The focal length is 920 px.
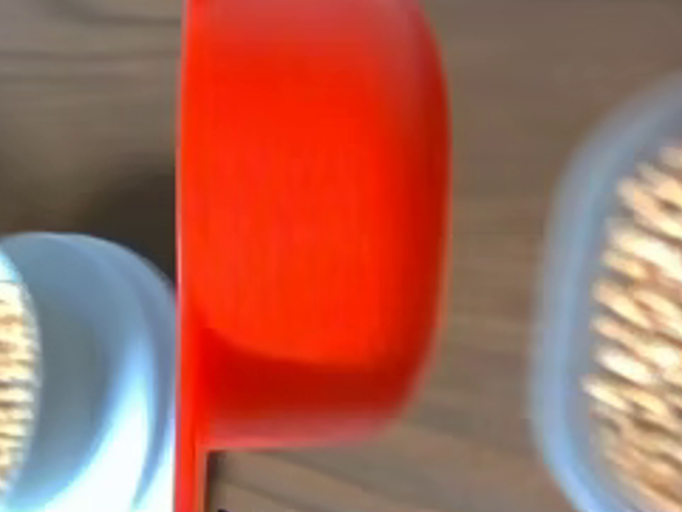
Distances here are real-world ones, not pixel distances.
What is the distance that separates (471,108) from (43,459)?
0.188 meters

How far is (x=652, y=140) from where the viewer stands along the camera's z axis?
0.229 m

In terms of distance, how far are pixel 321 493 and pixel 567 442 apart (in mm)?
124

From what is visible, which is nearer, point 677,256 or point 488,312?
point 677,256

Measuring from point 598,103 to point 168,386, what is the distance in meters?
0.170

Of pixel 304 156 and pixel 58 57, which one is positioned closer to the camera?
pixel 304 156

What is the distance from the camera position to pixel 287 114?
9.4cm

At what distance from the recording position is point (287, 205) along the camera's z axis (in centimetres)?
9.3

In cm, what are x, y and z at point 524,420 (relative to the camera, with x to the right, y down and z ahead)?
(5.5, 5.1, 29.6)

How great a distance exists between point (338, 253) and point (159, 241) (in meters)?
0.294

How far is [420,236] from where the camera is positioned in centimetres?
9.8

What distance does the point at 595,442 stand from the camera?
22.0 cm

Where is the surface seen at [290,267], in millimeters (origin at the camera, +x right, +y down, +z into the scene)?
(-5, 1, 93)

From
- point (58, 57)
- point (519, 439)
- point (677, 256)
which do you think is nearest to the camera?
point (677, 256)

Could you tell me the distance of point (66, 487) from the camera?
1.002 feet

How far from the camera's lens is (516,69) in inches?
12.89

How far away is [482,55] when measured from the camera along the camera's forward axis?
0.335 meters

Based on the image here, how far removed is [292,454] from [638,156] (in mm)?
159

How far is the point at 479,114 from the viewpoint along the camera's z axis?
33.0 centimetres

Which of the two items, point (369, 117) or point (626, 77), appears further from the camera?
point (626, 77)

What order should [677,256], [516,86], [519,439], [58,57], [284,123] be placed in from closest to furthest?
[284,123] < [677,256] < [519,439] < [516,86] < [58,57]

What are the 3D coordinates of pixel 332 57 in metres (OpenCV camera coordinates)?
(-0.001, -0.020, 0.097)
